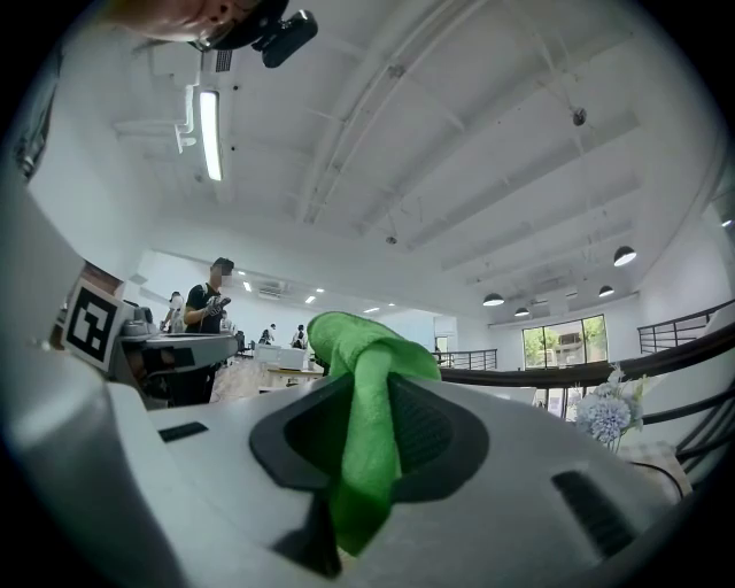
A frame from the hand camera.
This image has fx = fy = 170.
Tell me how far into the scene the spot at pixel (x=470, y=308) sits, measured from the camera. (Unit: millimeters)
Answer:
Around 4920 mm
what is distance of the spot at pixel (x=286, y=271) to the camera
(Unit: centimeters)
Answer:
Around 305.3 cm
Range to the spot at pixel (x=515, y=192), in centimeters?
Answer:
Around 210.5 cm
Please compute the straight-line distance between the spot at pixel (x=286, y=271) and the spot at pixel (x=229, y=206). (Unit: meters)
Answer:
Around 1.761 m
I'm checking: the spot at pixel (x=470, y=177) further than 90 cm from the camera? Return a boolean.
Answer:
True
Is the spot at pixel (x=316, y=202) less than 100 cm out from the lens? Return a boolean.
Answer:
False
